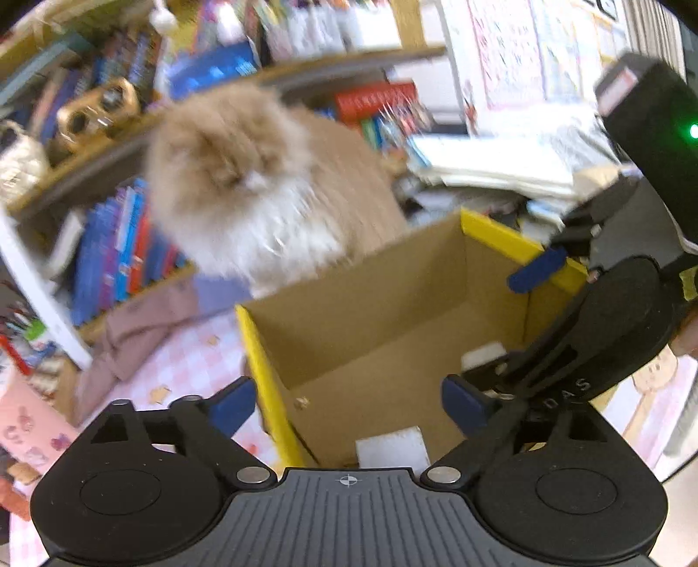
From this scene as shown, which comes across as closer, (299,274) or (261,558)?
(261,558)

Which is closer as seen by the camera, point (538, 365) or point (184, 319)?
point (538, 365)

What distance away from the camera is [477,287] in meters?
0.344

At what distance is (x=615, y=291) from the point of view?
9.9cm

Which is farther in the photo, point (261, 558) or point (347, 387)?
point (347, 387)

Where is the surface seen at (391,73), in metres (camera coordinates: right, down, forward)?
(0.115, -0.651, 0.762)

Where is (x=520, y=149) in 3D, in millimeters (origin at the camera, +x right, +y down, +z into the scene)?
(330, -296, 526)

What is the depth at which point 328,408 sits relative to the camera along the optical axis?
30.5 cm

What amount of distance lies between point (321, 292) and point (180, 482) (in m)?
0.242

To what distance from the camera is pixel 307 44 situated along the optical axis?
413 millimetres

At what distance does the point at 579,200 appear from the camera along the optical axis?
0.403 meters

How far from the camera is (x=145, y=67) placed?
0.371m

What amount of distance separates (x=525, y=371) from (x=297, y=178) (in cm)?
28.9

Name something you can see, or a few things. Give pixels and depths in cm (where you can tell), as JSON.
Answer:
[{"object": "white charger block", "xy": [391, 449], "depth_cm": 23.0}, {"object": "white rounded block", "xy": [482, 353]}]

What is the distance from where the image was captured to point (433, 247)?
0.319 meters

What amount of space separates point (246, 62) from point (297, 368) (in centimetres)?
48.3

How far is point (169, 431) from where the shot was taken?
80 millimetres

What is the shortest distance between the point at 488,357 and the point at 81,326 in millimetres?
709
